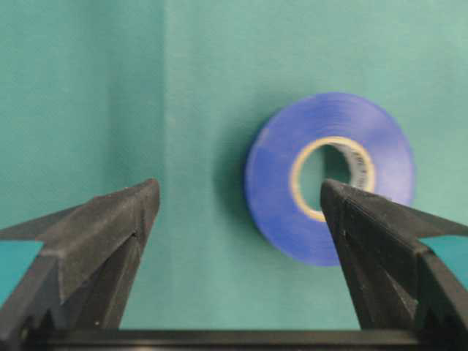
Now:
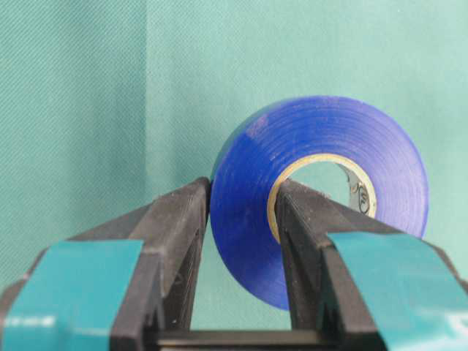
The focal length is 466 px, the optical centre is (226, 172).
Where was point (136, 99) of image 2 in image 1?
[157, 86]
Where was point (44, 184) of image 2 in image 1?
[63, 180]
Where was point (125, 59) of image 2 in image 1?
[144, 43]
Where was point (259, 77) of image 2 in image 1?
[290, 58]
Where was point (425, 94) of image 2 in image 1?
out of view
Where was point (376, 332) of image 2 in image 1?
on the gripper
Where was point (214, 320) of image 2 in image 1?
[247, 320]
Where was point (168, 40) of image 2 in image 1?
[190, 20]
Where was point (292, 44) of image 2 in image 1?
[325, 20]
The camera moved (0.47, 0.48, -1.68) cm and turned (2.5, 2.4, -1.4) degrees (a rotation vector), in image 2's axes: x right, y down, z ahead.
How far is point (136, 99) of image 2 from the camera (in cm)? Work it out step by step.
In image 1: (157, 86)
Lens distortion: small
Corrected for the turn = (157, 86) rotated by (-2.5, -2.4, 1.4) degrees = (139, 104)
Parallax in y = 104 - 99 = 5 px, too small to triangulate
Depth by eye ≈ 22.2 cm
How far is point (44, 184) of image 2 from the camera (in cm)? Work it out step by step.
In image 1: (63, 180)
Lens distortion: small
Corrected for the turn = (63, 180) rotated by (-2.5, -2.4, 1.4) degrees = (40, 196)
Parallax in y = 196 - 184 = 12 px
Pixels from centre = 196 - 172 = 24 px
Depth = (focal length × move down - pixels from centre × move ahead) / parallax = (466 × 0.48 - 24 × (-1.68)) / 12 = (223.68 - (-40.32)) / 12 = 264 / 12 = 22.0 cm
